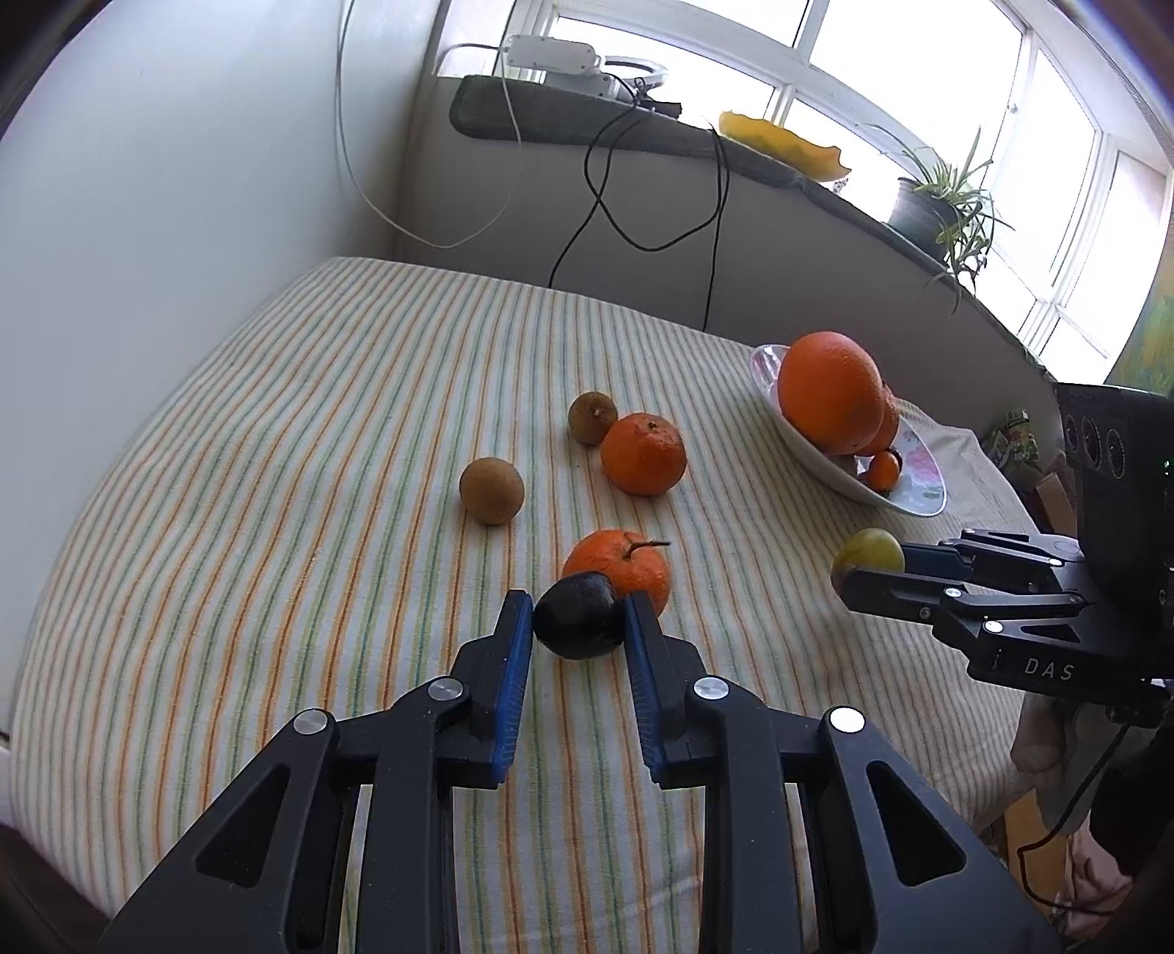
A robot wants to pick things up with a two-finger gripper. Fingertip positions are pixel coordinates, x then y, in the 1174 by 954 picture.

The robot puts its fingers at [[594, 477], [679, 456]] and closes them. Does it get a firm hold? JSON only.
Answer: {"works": true}

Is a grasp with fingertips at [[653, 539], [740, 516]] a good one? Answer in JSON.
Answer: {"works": false, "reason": "misses"}

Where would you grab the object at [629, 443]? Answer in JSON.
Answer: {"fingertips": [[581, 437], [699, 493]]}

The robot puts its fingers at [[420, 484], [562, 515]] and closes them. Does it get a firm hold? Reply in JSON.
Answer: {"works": true}

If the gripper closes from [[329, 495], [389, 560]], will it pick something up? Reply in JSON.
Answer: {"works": false, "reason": "misses"}

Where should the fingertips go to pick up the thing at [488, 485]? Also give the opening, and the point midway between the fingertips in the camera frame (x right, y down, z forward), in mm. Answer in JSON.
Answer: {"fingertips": [[459, 470], [528, 528]], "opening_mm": 39, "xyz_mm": [-34, 4, 176]}

